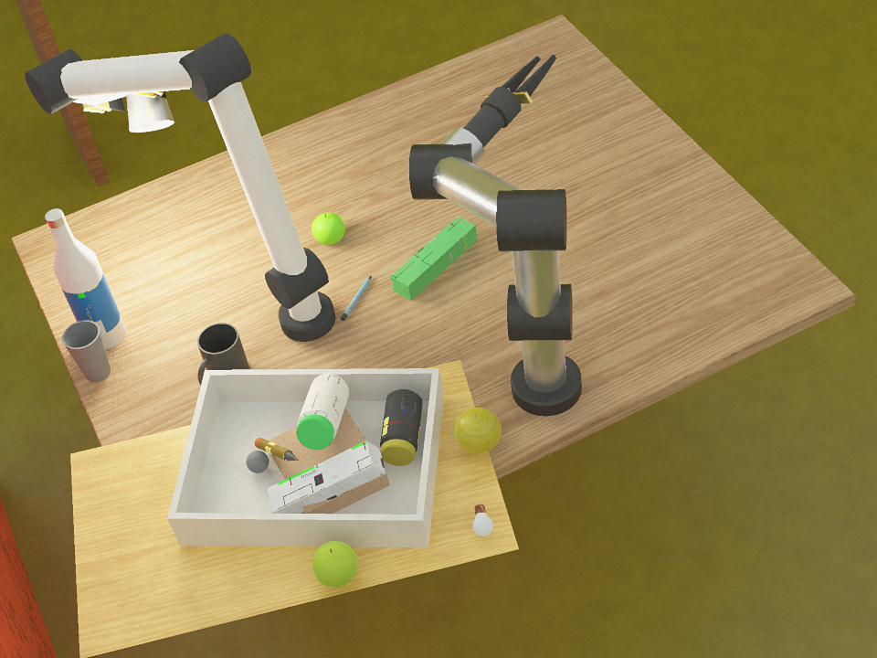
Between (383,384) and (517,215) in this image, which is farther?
(383,384)

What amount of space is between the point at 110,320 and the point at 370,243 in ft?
1.638

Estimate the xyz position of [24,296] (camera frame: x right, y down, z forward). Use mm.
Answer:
(-1049, -82, 3507)

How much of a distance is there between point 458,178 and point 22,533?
1.436 metres

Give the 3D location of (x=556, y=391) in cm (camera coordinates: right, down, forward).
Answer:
(19.5, 10.3, 227.9)

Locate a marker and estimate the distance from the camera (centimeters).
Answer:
(275,450), 221.3 centimeters

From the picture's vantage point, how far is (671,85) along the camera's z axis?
377.7 cm

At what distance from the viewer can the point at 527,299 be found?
6.950 ft

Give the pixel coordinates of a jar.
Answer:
(322, 411)

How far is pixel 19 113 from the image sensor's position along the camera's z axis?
4.020 m

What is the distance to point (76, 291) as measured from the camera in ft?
7.846

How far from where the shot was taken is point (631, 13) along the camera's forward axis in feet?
13.171

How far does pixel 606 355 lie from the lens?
7.756 ft

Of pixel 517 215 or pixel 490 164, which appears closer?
pixel 517 215

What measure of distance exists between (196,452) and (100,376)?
300mm

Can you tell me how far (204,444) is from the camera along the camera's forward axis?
2298mm

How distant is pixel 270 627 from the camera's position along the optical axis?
2.786 metres

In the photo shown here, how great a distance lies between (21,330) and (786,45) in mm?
2184
